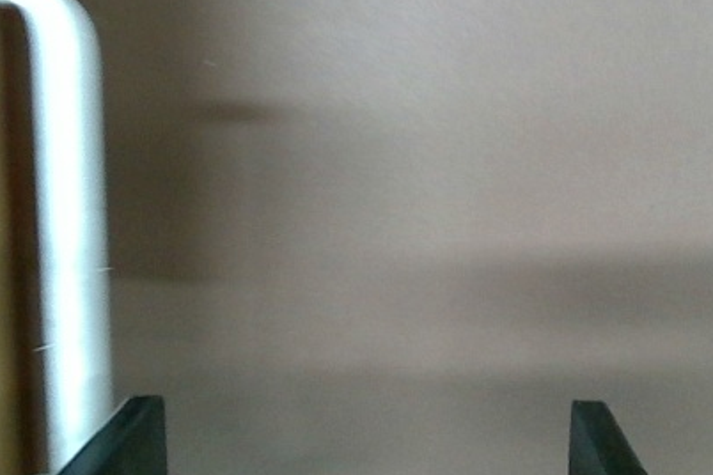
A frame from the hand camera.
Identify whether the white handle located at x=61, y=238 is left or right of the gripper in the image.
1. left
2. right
1
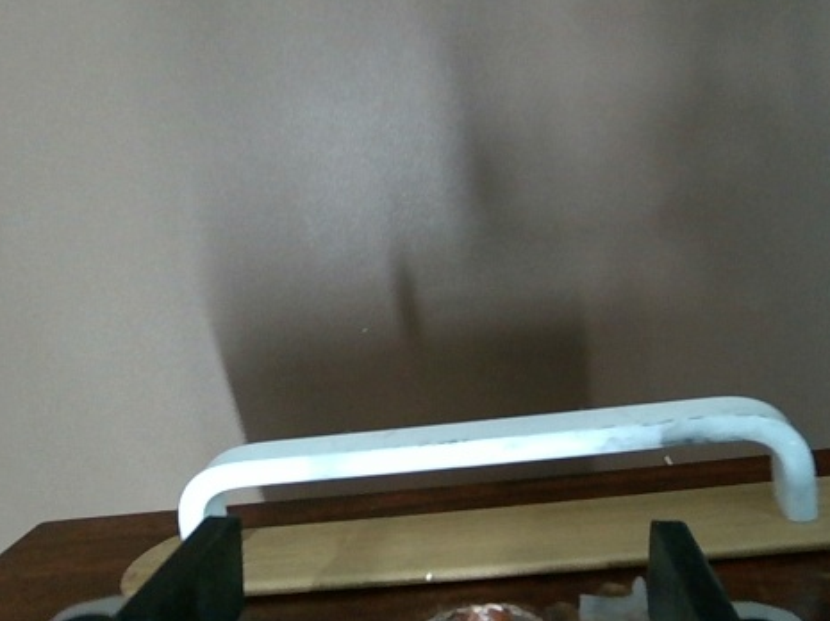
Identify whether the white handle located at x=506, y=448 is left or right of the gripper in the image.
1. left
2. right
2
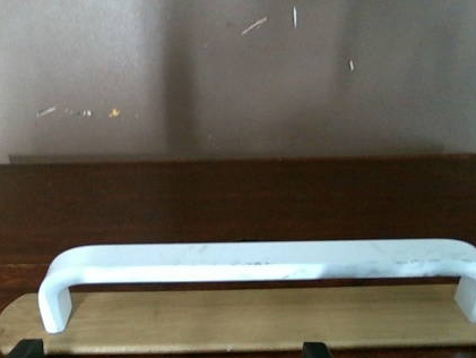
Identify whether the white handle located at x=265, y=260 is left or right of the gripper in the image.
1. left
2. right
2
